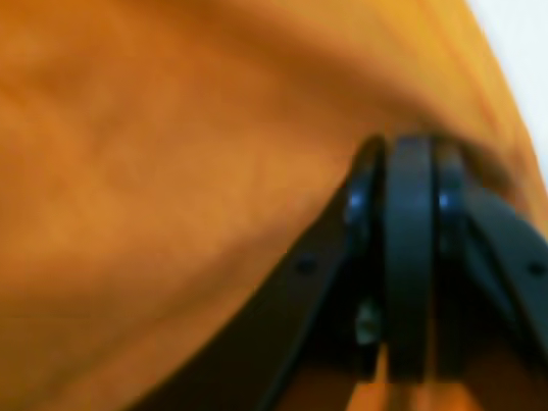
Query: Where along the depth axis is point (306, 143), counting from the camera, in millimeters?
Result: 119 mm
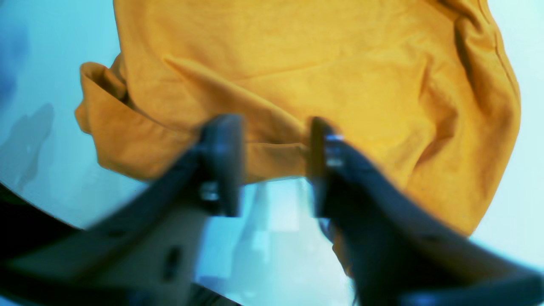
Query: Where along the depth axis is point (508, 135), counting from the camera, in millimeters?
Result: 199 mm
